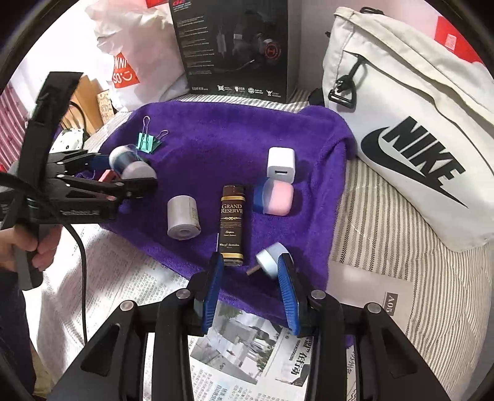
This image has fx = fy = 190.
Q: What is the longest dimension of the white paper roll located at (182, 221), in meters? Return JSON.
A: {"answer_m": 0.040}
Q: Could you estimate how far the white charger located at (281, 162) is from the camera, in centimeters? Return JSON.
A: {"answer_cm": 17.9}
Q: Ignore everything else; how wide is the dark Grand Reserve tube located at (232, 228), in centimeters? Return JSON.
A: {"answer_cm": 2.0}
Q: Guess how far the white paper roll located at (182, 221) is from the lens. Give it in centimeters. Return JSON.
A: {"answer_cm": 15.0}
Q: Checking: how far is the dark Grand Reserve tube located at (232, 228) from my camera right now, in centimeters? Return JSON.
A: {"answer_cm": 16.3}
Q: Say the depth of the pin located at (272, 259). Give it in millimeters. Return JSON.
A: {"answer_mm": 135}
